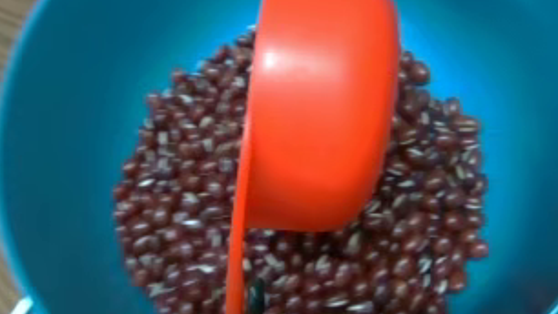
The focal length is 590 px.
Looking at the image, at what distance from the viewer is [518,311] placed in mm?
138

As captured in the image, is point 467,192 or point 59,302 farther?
point 467,192

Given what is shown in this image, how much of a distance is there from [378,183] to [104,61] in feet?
0.33

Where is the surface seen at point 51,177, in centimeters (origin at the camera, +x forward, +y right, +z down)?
(18.0, -7.0, 0.7)

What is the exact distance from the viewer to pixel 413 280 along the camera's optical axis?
0.580 ft

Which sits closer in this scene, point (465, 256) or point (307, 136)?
point (307, 136)

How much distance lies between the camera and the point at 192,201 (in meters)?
0.19

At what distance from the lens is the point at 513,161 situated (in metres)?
0.19

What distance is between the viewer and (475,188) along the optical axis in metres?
0.19

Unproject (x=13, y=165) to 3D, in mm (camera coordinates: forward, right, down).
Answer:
(167, -77, 2)

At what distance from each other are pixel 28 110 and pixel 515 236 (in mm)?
149

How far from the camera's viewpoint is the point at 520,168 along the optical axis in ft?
0.60

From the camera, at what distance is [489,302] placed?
164 mm

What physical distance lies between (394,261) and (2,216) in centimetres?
11.2

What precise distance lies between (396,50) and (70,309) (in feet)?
0.34

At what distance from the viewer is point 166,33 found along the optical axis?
0.716ft

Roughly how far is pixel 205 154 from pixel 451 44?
92 millimetres

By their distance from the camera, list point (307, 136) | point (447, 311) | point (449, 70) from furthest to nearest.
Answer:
point (449, 70), point (447, 311), point (307, 136)

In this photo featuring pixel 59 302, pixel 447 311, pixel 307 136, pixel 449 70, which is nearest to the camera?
pixel 307 136

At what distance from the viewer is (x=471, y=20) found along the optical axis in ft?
0.65

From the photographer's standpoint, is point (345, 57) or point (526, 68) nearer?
point (345, 57)

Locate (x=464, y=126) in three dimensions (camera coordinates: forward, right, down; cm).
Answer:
(19.8, 6.1, -1.0)

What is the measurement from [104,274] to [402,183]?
96 mm
